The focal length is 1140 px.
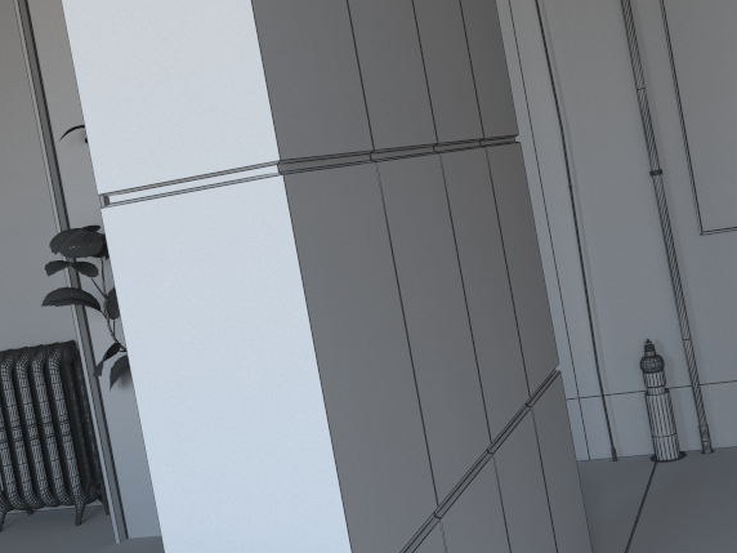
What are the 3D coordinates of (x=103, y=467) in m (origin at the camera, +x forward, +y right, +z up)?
(5.80, -1.31, -0.94)

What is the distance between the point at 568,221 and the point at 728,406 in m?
1.16

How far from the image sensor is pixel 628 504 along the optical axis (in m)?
4.89

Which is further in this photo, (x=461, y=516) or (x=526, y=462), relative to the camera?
(x=526, y=462)

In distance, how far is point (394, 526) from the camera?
2.35 metres

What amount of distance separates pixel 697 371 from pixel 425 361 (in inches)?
123

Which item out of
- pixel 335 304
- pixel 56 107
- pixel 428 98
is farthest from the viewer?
pixel 56 107

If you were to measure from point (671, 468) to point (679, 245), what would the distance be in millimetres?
1039

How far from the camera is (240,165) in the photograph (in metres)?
2.11

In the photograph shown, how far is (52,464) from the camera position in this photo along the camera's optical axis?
20.8 feet

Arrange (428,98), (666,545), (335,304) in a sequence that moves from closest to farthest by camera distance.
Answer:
(335,304) < (428,98) < (666,545)

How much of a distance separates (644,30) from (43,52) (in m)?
2.94

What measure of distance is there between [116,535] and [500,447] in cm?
321

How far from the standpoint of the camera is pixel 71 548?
5.90 m

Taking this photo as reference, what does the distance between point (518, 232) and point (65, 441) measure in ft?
11.4

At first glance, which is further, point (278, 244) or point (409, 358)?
point (409, 358)

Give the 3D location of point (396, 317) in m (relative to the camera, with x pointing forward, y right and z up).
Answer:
(2.53, 0.06, -0.09)

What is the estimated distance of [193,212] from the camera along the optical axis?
7.06ft

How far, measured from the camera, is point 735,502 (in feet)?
15.3

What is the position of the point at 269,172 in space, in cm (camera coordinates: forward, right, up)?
(210, -18, 19)

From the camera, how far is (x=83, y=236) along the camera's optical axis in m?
5.31

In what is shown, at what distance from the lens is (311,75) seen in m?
2.27

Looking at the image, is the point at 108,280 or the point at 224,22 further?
the point at 108,280
